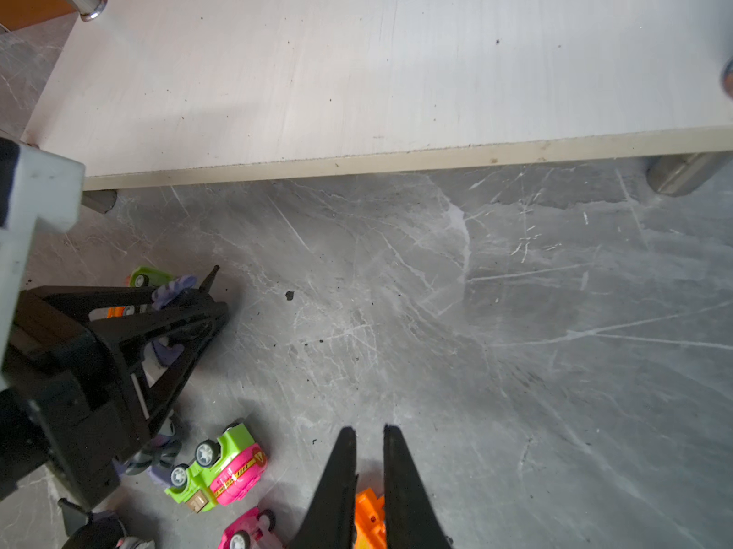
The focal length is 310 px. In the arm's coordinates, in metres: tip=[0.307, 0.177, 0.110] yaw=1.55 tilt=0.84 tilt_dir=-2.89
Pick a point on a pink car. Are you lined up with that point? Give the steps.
Pink car: at (257, 529)
Where the gripper would land if it went straight down: (411, 410)
Error right in the picture ≈ -0.089 m
Error up in the picture ≈ -0.060 m
Picture right, in the arm's axes = (cos(yaw), sin(yaw)) = (cos(1.55), sin(1.55)) = (0.021, 1.000)
Picture up, in the arm's axes = (-sin(yaw), cos(yaw)) = (-1.000, 0.021)
Move = error right · picture right + error up · picture up = -0.089 · (0.021, 1.000) + (-0.060) · (-1.000, 0.021) = (0.058, -0.090) m
New position = tip + move = (0.307, 0.177) + (0.058, -0.090) = (0.365, 0.087) m
Distance to move = √(0.058² + (-0.090)²) = 0.107 m
Lined up (within 0.02 m)? 0.107 ≥ 0.02, so no
